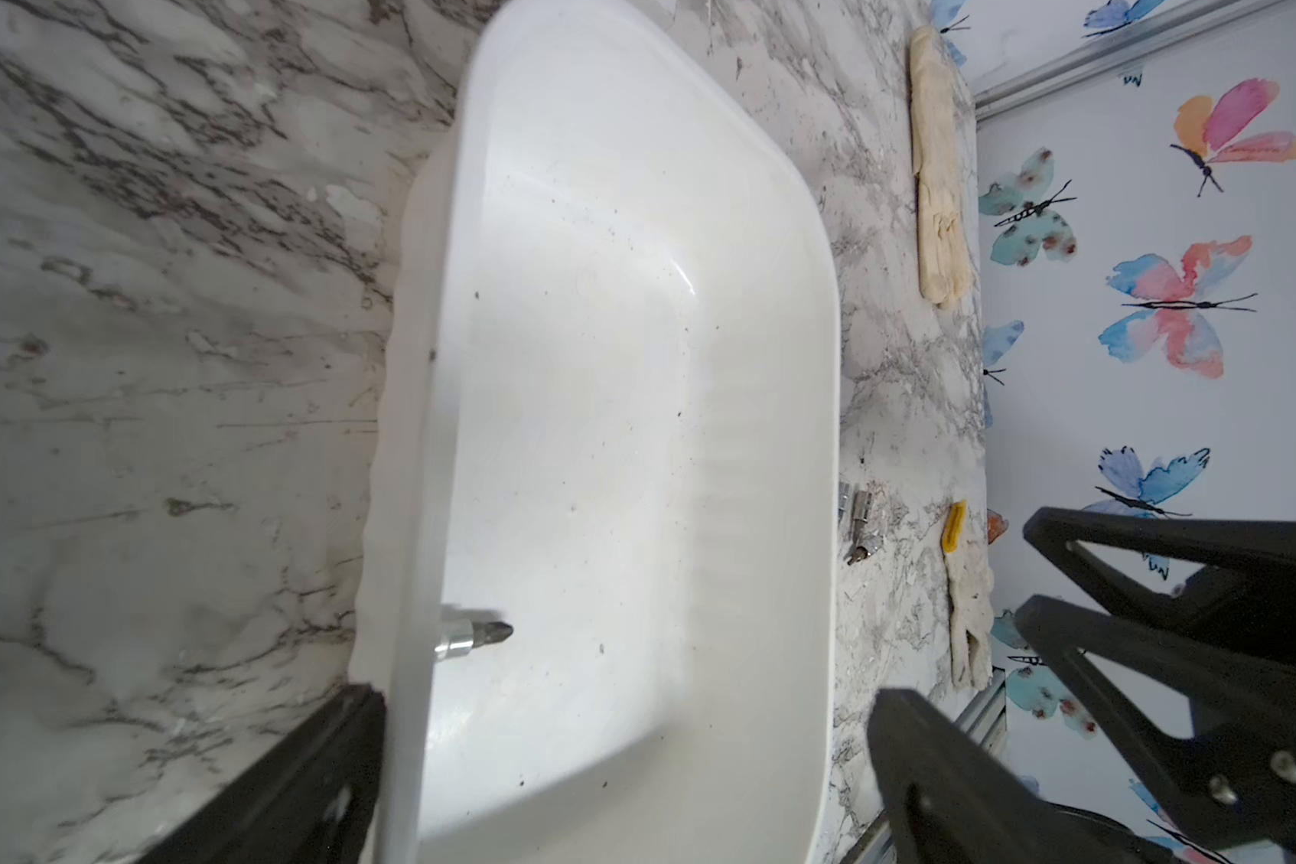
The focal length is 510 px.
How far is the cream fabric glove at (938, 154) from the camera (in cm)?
47.6
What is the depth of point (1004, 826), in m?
0.063
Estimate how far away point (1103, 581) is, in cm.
18.7
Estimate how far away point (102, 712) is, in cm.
10.4
